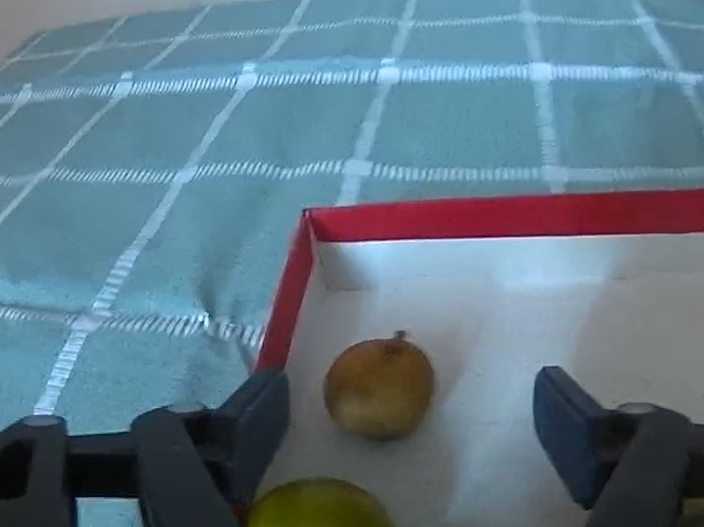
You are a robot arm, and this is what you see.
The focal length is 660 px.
Considering only the image's vertical axis, to reach the green fruit near (324, 518), which way does the brown longan need to move?
[A] down
[B] up
A
In terms of width, is the brown longan larger than 1.5 cm?
[A] Yes
[B] No
A
